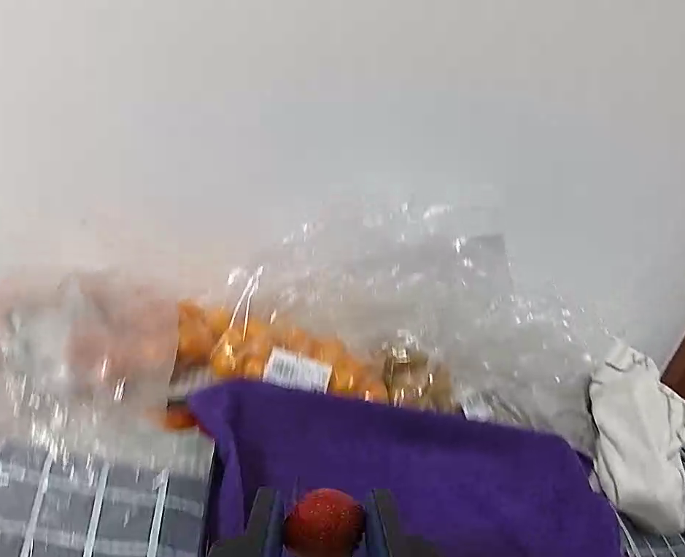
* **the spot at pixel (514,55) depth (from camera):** 40.6 cm
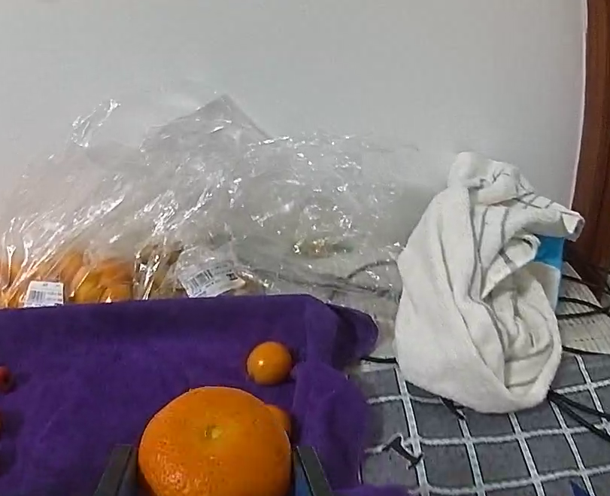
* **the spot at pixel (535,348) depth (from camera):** 30.9 cm
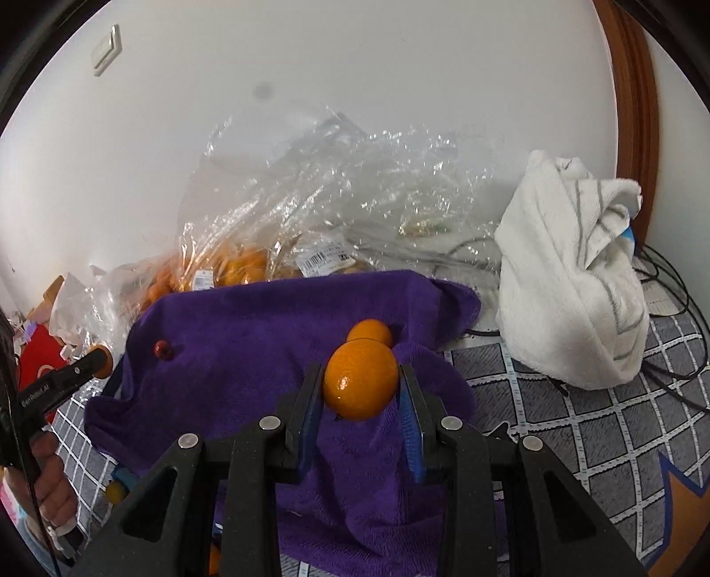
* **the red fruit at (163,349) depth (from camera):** 24.5 cm
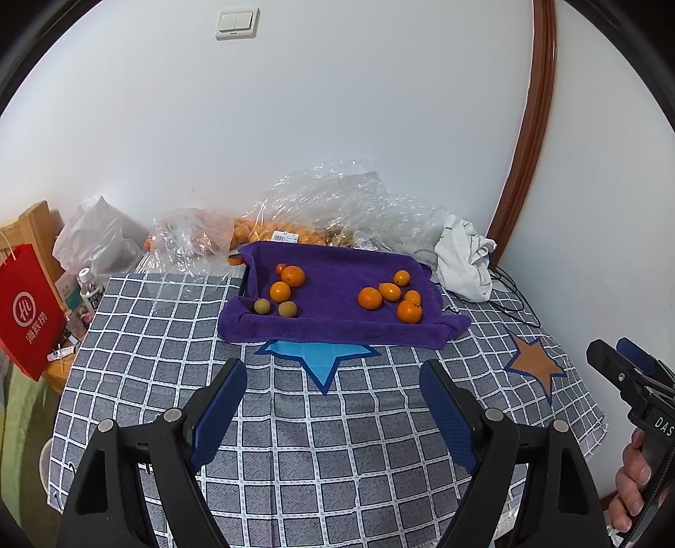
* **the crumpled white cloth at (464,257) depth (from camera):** 49.9 cm
